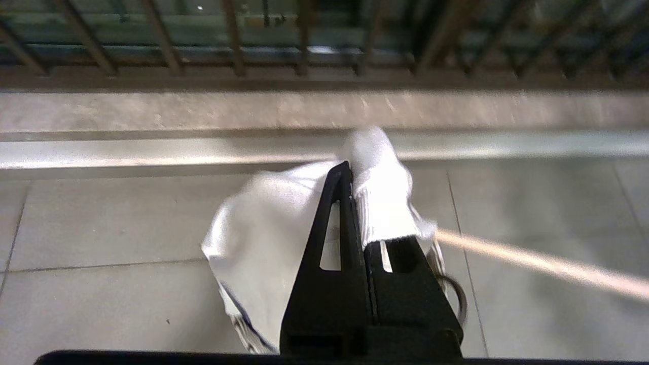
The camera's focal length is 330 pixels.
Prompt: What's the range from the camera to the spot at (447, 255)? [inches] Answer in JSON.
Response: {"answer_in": 37.4}

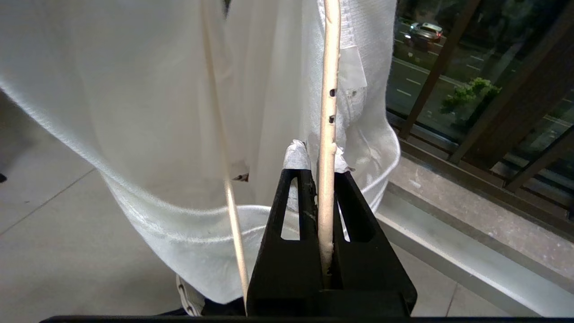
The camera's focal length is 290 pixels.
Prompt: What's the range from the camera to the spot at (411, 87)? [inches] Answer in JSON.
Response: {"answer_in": 26.2}

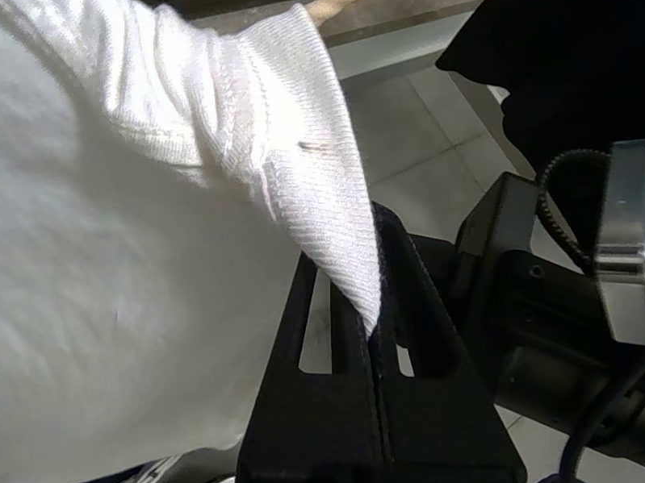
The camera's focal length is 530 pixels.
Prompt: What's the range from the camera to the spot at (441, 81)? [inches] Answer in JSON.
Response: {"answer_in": 56.6}

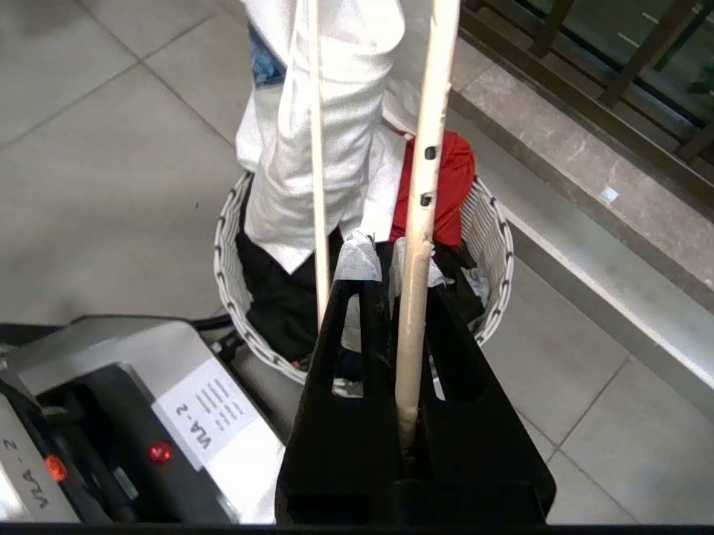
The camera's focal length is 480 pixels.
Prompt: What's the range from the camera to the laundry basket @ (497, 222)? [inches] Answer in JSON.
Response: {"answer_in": 24.2}

